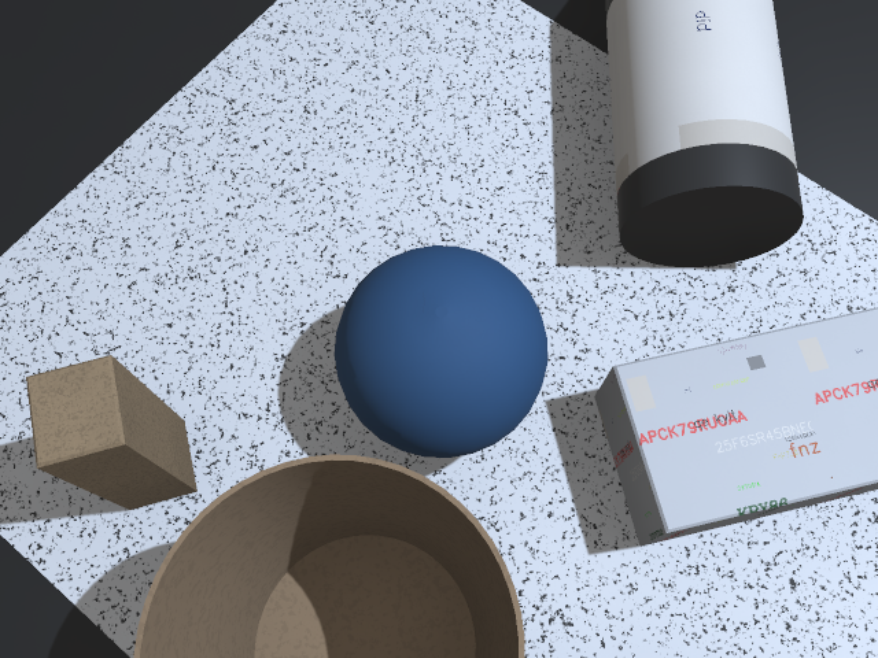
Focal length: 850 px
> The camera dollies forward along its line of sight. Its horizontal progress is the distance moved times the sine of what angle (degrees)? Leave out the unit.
21
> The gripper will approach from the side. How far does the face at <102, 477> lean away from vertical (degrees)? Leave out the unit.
0
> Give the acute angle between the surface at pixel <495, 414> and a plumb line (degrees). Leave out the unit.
27
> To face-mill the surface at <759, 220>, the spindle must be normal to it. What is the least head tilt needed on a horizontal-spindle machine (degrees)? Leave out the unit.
0
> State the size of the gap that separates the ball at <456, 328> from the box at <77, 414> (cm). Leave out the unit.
6
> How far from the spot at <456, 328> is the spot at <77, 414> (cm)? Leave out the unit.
10
